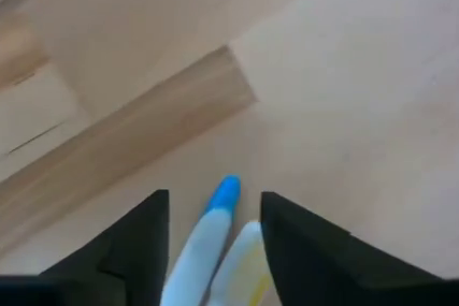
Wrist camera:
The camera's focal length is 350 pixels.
### Which way should you move, and how far in each direction, so you point directly at the toothbrush at 188,280?
Options: 0.3 inches to the left, then 1.3 inches down | 0.3 inches to the left, then 1.3 inches up
0.3 inches to the left, then 1.3 inches down

### Find the distance between the toothbrush at 188,280 and the camera.
Options: 9.0 inches | 4.8 inches
4.8 inches

